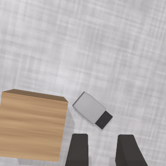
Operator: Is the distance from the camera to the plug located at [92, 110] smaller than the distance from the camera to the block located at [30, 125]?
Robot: no
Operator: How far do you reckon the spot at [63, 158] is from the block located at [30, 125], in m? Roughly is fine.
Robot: It's about 0.06 m.
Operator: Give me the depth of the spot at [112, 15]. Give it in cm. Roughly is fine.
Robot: Looks like 16 cm.
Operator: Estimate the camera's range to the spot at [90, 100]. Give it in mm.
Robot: I'd say 151 mm.
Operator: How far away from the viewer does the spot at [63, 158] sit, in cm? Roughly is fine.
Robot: That's 16 cm.
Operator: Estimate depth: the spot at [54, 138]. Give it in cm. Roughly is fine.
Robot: Around 12 cm.
